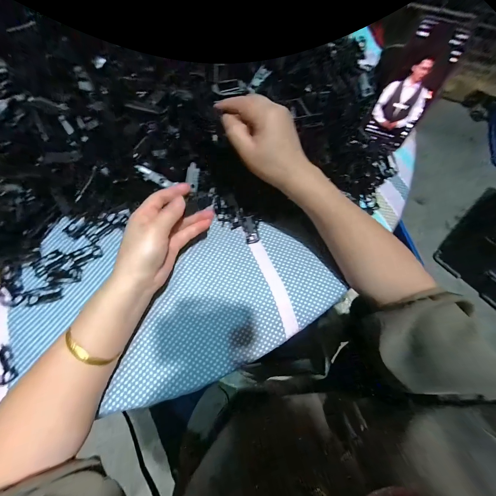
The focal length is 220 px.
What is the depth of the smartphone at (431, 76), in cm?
34.0
